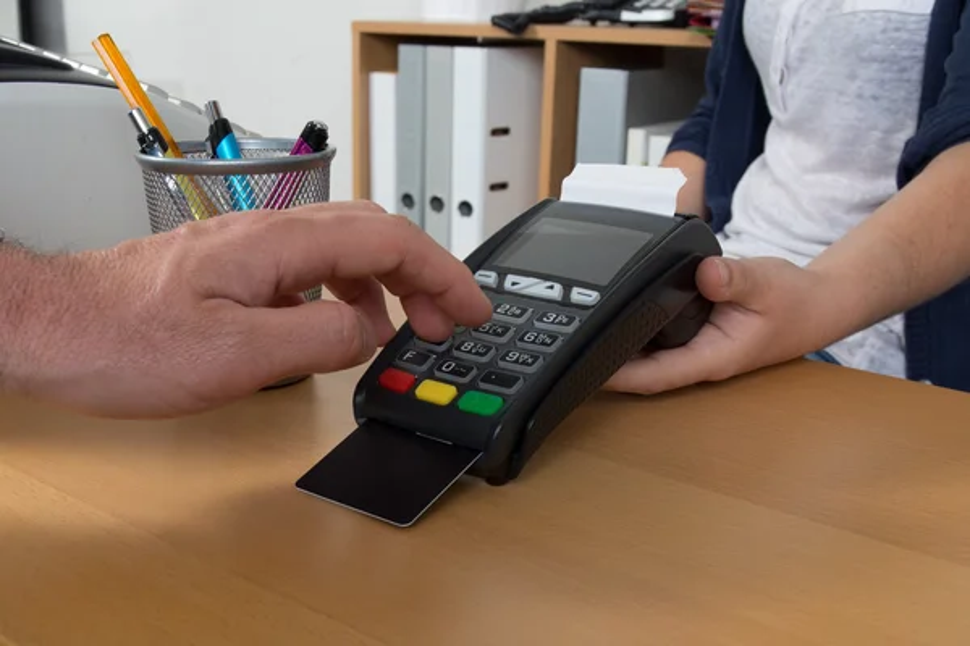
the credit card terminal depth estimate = 25 inches.
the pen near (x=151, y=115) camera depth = 30 inches.
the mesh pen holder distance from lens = 27 inches.
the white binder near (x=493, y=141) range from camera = 64 inches.
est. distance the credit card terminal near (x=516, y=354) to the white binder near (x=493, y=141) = 40 inches.
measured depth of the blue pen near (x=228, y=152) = 29 inches.
